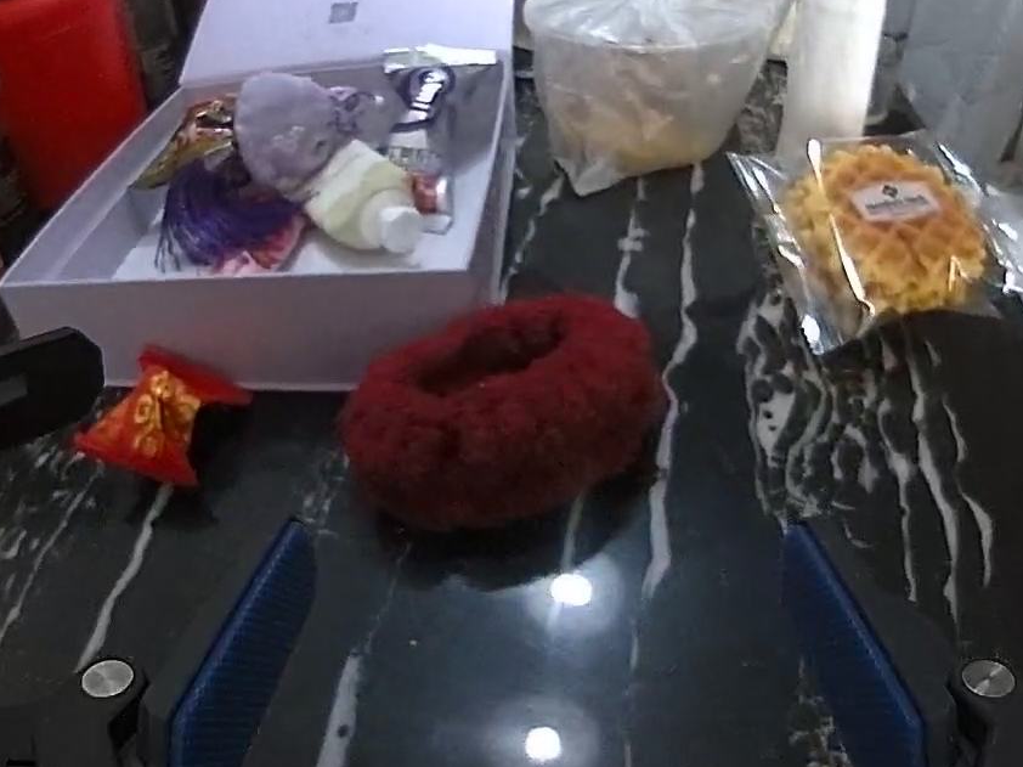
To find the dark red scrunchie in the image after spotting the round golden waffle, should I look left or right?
left

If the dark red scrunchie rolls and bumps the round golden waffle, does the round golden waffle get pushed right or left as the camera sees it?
right

